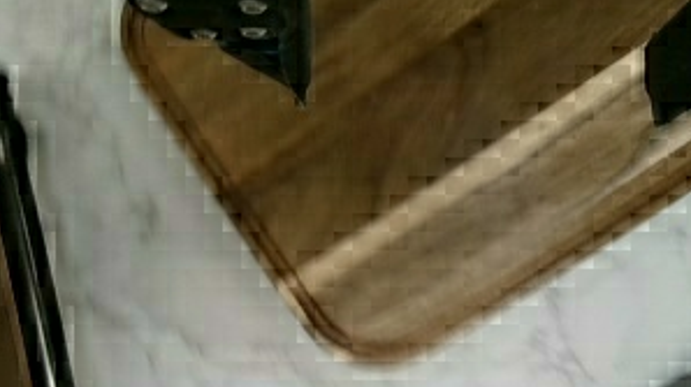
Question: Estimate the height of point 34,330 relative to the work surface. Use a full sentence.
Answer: Point 34,330 is 8.6 centimeters above the work surface.

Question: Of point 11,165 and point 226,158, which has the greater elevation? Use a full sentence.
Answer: Of point 11,165 and point 226,158, point 11,165 is higher.

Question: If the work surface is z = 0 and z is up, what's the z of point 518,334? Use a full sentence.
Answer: Point 518,334 is 0.0 centimeters above the work surface.

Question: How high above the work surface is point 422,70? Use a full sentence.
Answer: Relative to the work surface, the height of point 422,70 is 1.8 centimeters.

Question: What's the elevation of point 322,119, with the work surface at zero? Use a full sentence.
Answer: Point 322,119 is 1.7 centimeters above the work surface.

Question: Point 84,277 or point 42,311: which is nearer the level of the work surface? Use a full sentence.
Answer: The one that's lower is point 84,277.

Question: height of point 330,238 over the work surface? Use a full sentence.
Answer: Point 330,238 is 1.7 centimeters above the work surface.

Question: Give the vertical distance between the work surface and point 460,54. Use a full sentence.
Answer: Point 460,54 is 1.8 centimeters above the work surface.

